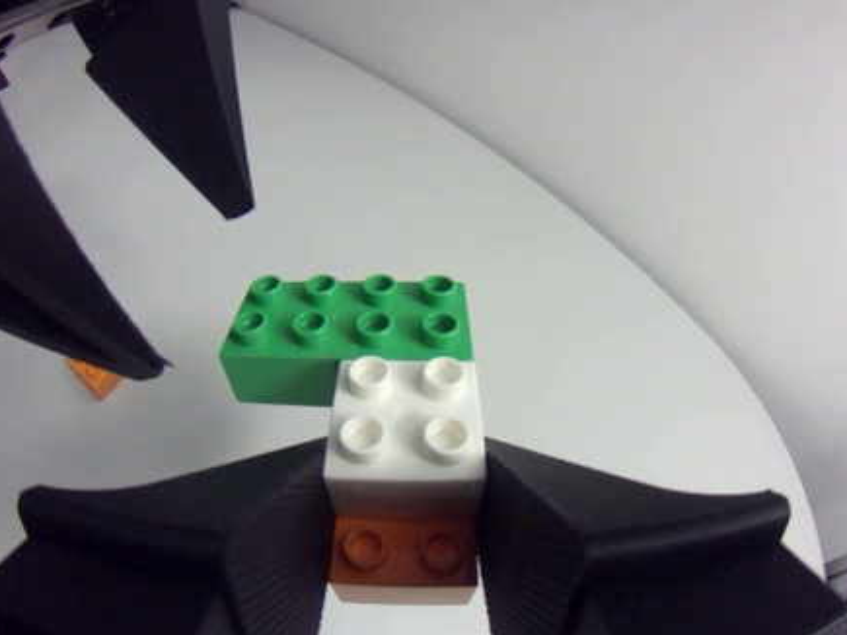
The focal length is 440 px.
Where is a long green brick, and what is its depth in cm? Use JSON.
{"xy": [351, 336], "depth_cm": 11.1}
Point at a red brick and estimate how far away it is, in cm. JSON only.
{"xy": [404, 556], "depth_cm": 8.6}
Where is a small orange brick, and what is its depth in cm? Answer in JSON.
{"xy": [98, 380], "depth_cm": 21.7}
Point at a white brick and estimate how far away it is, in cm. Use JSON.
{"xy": [409, 419], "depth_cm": 9.2}
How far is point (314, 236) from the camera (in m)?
0.378
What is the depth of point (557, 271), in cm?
48.6
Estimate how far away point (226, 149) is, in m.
0.115
